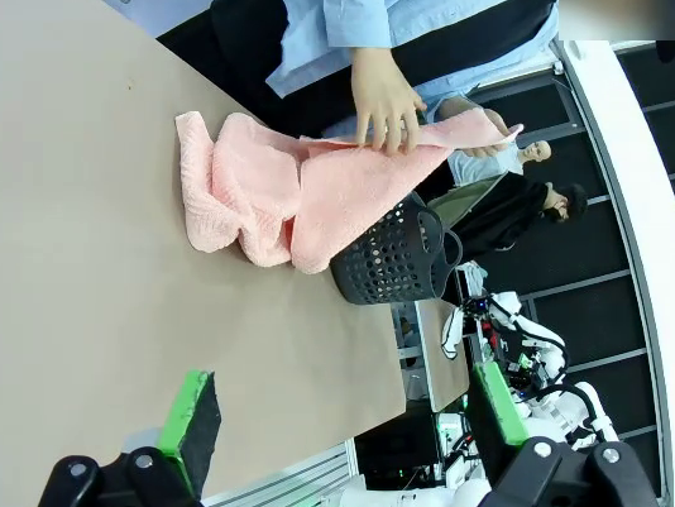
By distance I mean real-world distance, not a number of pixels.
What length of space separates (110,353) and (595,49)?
5.937m

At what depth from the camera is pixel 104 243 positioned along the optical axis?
42.7cm

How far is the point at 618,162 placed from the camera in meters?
4.284

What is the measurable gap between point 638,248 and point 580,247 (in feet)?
2.374

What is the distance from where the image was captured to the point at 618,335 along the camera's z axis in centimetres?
425.0

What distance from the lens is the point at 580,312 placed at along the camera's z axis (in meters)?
4.515

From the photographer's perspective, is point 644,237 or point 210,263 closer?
point 210,263

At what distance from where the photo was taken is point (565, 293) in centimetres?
463.1

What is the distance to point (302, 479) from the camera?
0.914 metres

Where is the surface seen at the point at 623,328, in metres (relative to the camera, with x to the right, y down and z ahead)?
(3.090, 0.813, 4.241)

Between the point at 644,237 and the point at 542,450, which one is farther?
the point at 644,237

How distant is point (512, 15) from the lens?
70.5cm

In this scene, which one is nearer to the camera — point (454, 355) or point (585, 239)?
point (454, 355)

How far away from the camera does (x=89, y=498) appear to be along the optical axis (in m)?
0.087

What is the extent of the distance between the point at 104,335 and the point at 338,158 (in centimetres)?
46.5

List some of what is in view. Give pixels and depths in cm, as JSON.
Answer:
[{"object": "towel", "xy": [310, 192], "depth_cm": 73.4}]

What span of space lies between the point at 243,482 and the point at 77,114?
18.86 inches

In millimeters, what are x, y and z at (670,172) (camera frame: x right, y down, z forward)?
(3618, -875, 4003)
